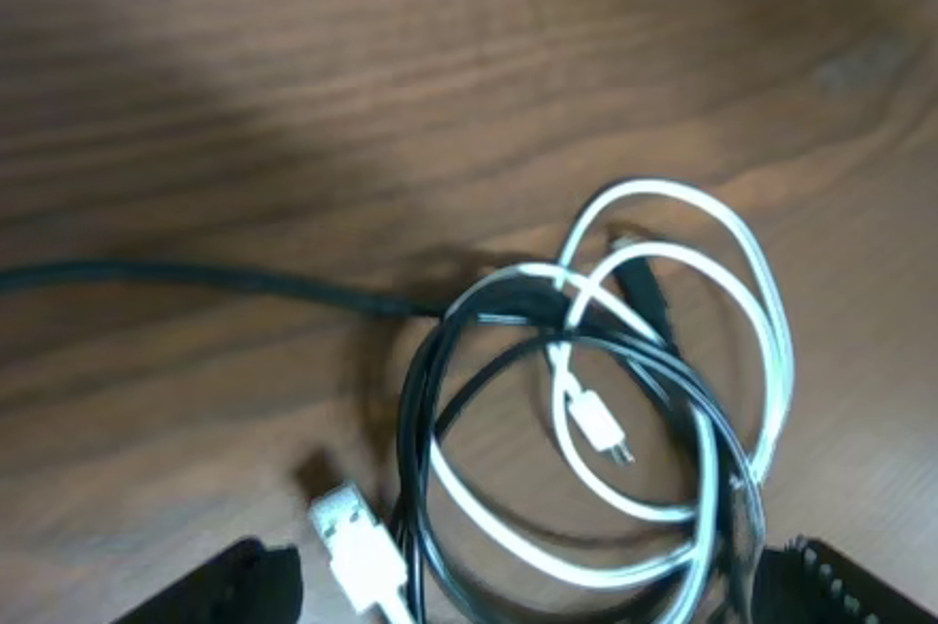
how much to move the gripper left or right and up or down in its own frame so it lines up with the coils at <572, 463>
To line the gripper up with the coils at <572, 463> in its own frame, it should move 1.2 centimetres to the right and 5.2 centimetres down.
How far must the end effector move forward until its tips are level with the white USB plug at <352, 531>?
Around 5.1 centimetres to go.
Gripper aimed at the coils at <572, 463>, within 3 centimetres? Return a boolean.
false
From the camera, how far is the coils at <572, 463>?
Its depth is about 20.5 centimetres.
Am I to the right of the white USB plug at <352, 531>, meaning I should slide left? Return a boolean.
true
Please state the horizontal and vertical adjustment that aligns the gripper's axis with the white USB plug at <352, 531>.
Move 4.0 centimetres to the left and 3.8 centimetres down.
